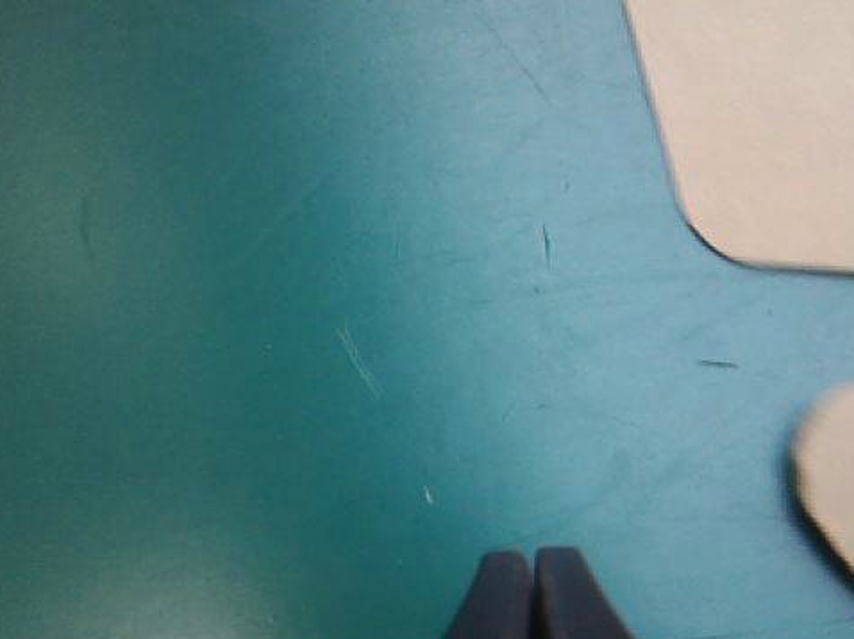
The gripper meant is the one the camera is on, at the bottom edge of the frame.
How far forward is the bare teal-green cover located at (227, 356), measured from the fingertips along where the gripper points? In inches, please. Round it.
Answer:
4 inches.
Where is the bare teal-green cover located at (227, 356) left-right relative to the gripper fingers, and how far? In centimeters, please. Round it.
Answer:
7 centimeters left, more or less.
